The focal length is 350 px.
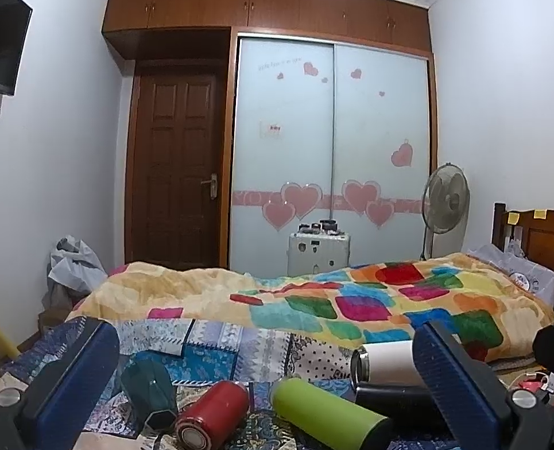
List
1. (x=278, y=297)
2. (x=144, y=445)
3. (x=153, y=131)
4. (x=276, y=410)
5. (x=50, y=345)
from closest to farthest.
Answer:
1. (x=144, y=445)
2. (x=276, y=410)
3. (x=50, y=345)
4. (x=278, y=297)
5. (x=153, y=131)

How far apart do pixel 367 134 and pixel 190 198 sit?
155.1 cm

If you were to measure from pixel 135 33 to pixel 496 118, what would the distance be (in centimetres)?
255.3

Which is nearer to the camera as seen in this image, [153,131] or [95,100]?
[95,100]

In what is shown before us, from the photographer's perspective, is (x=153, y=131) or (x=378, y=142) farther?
(x=153, y=131)

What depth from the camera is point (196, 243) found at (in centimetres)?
299.1

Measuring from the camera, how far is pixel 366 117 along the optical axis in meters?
2.414

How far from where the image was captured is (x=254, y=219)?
2.421 metres

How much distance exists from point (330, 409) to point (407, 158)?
2372 millimetres

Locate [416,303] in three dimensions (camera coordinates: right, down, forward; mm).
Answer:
(457, 258, 1074)

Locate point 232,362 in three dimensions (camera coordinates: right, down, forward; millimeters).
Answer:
(-94, 294, 710)

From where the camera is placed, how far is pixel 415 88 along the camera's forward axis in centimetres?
241.9

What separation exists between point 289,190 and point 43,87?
1.708m

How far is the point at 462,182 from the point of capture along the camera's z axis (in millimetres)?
1964

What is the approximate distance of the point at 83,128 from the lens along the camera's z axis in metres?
2.114

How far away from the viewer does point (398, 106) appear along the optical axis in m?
2.422

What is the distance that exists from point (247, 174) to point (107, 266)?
1.432 meters

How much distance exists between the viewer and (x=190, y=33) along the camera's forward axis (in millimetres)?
2317

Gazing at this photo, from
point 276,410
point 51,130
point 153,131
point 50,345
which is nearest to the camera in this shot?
point 276,410

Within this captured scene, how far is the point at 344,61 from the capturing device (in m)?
2.363

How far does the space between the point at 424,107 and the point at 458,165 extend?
569 millimetres

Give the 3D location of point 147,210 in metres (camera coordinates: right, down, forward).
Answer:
(-1.127, -0.122, 2.943)

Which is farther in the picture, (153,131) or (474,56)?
(153,131)
